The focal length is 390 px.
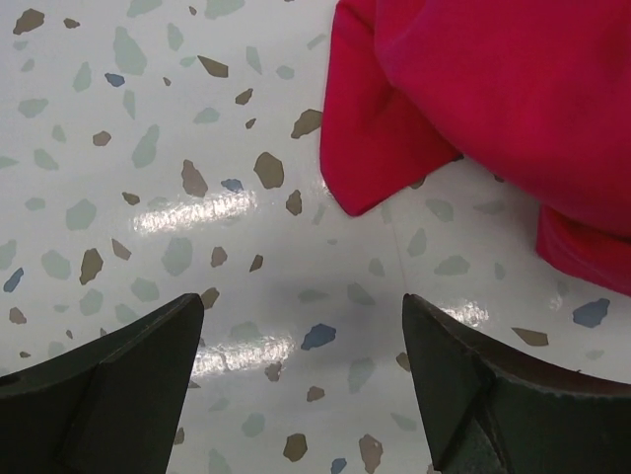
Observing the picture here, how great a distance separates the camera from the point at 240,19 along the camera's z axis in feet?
0.637

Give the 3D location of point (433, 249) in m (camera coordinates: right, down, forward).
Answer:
(0.055, 0.005, 0.191)

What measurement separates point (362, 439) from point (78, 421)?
159mm

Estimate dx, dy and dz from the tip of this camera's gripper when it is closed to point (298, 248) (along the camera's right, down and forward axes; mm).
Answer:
(-4, -20, 49)

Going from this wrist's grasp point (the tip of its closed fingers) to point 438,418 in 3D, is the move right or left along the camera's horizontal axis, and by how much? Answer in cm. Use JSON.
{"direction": "right", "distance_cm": 4.1}

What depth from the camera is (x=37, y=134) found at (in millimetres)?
206

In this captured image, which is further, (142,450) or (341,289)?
(341,289)

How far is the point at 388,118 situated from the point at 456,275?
0.276 ft

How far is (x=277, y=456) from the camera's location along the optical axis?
202 mm

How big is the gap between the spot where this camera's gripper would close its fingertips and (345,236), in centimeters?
5.7

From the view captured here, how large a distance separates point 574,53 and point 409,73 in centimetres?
5.2

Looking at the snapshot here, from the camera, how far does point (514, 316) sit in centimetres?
18.9

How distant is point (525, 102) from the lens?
12.7 cm

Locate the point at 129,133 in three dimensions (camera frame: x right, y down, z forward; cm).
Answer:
(-10.2, -5.6, 20.1)

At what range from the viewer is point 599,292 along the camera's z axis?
18.6cm

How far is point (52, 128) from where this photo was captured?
0.205 m

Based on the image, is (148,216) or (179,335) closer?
(179,335)

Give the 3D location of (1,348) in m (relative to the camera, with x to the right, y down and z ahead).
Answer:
(-0.179, 0.060, 0.213)

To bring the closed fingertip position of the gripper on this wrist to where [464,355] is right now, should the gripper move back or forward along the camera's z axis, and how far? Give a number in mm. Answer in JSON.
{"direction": "back", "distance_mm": 61}

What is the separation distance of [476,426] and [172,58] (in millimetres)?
209

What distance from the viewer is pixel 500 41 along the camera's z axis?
0.123 m

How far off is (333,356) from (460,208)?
9.8 centimetres

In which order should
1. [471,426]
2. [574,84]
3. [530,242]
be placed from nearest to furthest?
[471,426] < [574,84] < [530,242]

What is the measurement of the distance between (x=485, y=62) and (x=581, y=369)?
0.156 m

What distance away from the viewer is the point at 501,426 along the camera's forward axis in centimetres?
7.0

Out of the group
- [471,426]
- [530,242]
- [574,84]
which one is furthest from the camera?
[530,242]

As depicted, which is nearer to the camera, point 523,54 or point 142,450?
point 142,450
